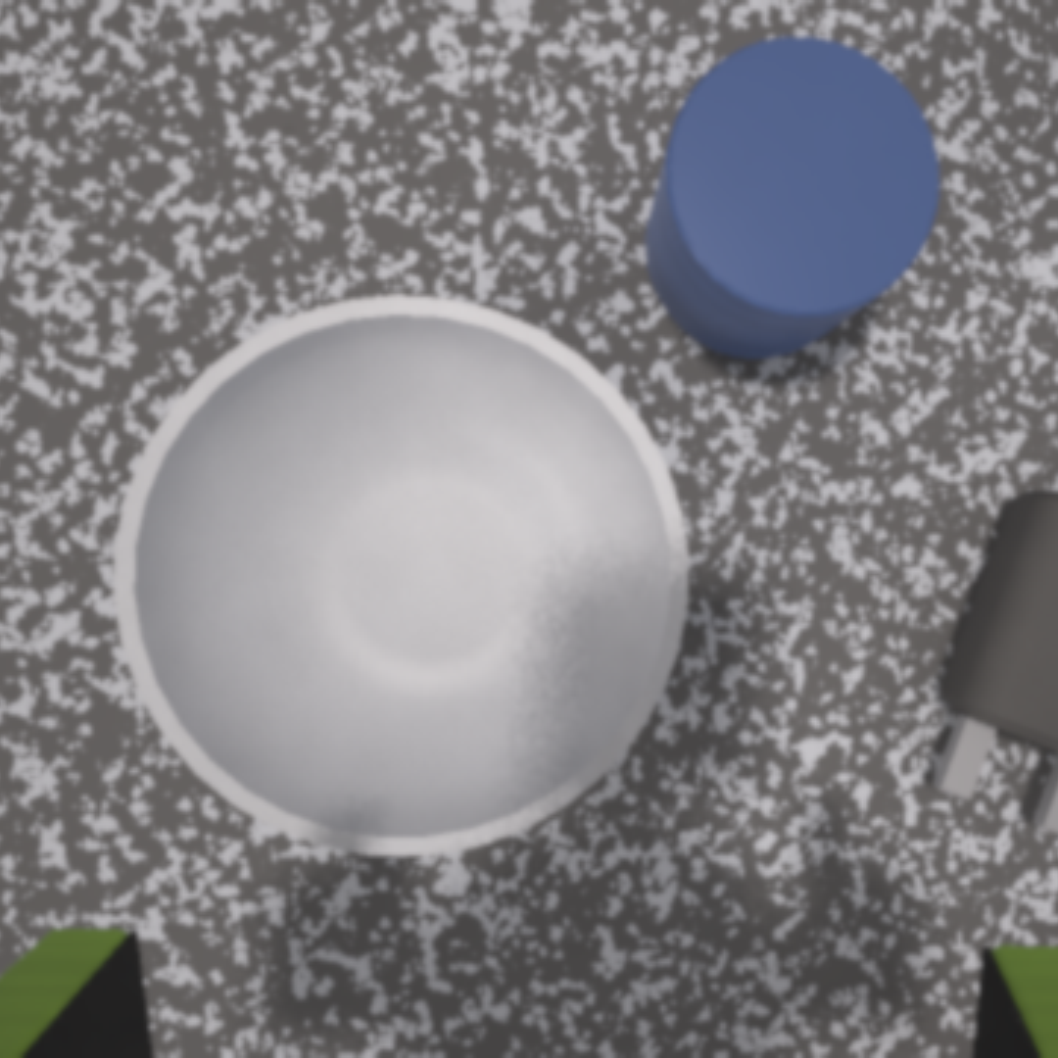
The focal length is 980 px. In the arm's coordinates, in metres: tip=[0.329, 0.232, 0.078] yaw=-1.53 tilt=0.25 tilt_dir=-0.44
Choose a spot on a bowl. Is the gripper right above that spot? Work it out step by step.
Bowl: at (401, 577)
Going straight down, the gripper lands at: (563, 795)
Offset right in the image: about -0.031 m
Offset up in the image: about 0.033 m
Image right, in the arm's axes = (cos(yaw), sin(yaw)) = (cos(-1.53), sin(-1.53)) = (0.041, -0.999)
Image up, in the arm's axes = (-sin(yaw), cos(yaw)) = (0.999, 0.041)
Move = offset right * image right + offset up * image up = -0.031 * (0.041, -0.999) + 0.033 * (0.999, 0.041) = (0.032, 0.032) m
New position = tip + move = (0.329, 0.232) + (0.032, 0.032) = (0.361, 0.264) m
Distance to move = sqrt(0.032^2 + 0.032^2) = 0.045 m
Lined up (within 0.02 m)? 0.045 >= 0.02, so no
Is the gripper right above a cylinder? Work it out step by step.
Cylinder: at (789, 195)
Going straight down, the gripper lands at: (563, 795)
Offset right in the image: about 0.034 m
Offset up in the image: about 0.096 m
Image right, in the arm's axes = (cos(yaw), sin(yaw)) = (cos(-1.53), sin(-1.53)) = (0.041, -0.999)
Image up, in the arm's axes = (-sin(yaw), cos(yaw)) = (0.999, 0.041)
Move = offset right * image right + offset up * image up = 0.034 * (0.041, -0.999) + 0.096 * (0.999, 0.041) = (0.097, -0.030) m
New position = tip + move = (0.329, 0.232) + (0.097, -0.030) = (0.426, 0.202) m
Distance to move = sqrt(0.097^2 + (-0.030)^2) = 0.102 m
Lined up (within 0.02 m)? 0.102 >= 0.02, so no
